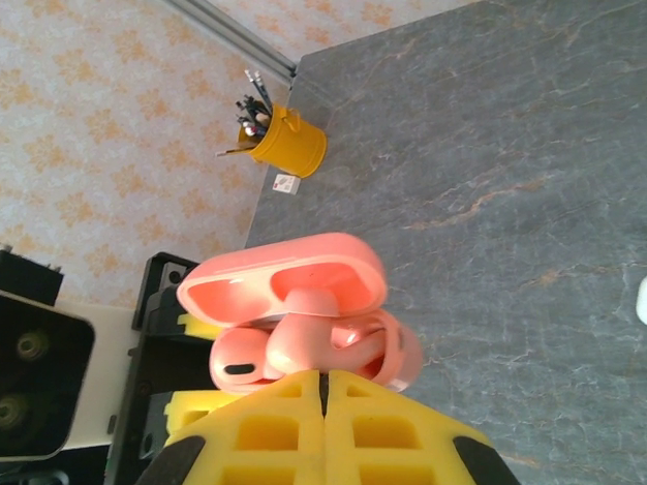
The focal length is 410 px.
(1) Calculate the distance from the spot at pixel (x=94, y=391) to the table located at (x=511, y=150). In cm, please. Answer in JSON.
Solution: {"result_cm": 45}
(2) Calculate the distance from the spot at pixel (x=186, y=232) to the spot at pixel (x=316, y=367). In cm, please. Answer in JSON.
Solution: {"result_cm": 74}
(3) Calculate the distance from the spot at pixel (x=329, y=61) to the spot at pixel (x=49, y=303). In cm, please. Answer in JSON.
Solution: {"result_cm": 70}
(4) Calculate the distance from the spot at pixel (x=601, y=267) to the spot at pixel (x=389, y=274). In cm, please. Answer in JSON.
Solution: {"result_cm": 23}
